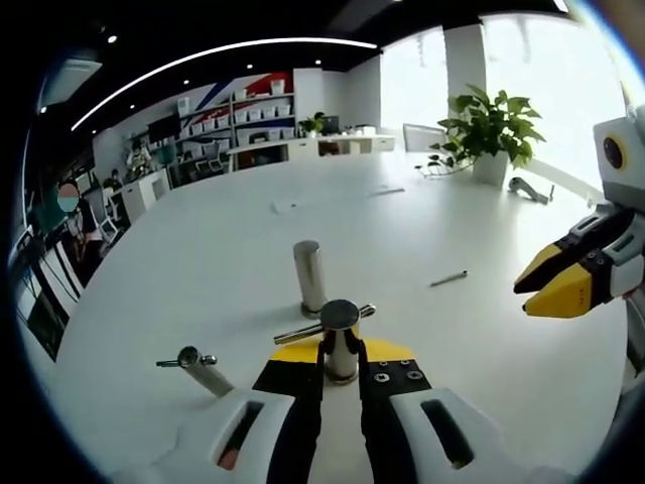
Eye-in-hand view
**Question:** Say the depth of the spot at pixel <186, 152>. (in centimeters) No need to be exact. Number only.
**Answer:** 380

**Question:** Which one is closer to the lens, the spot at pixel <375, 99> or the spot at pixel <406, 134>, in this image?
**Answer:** spot at pixel <406, 134>

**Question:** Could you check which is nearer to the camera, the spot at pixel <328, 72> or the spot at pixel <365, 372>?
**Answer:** spot at pixel <365, 372>

